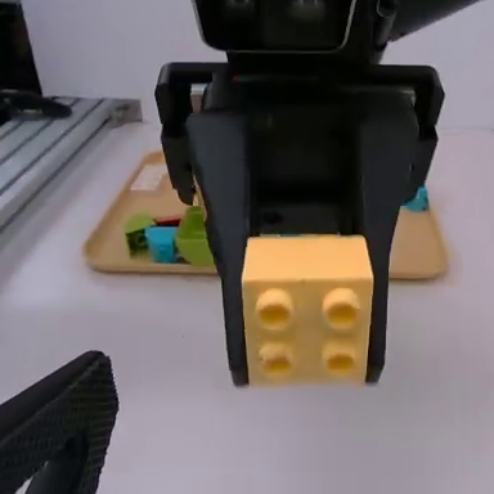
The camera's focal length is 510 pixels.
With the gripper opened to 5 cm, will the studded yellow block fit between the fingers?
Yes.

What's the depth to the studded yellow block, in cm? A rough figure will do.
Around 12 cm.

